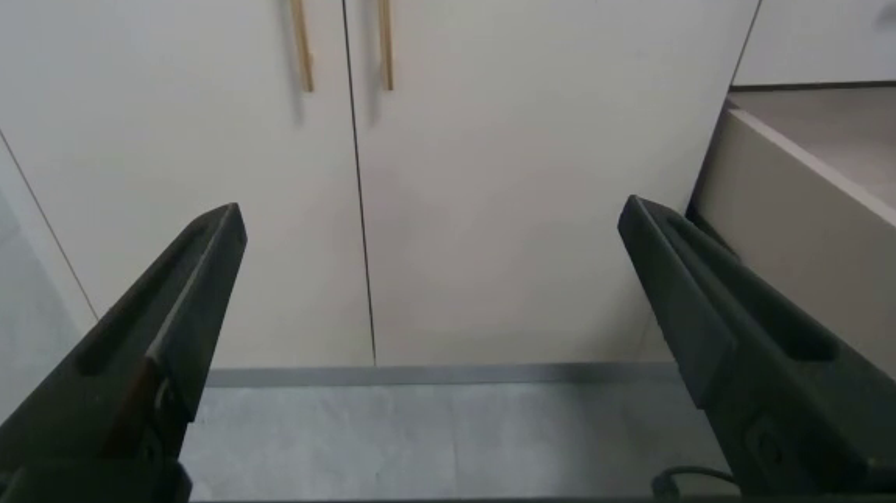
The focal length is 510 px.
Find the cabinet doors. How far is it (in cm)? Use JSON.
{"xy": [524, 140], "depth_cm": 53.7}
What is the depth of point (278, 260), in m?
0.629
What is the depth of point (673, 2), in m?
0.457
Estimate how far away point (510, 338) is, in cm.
71.5
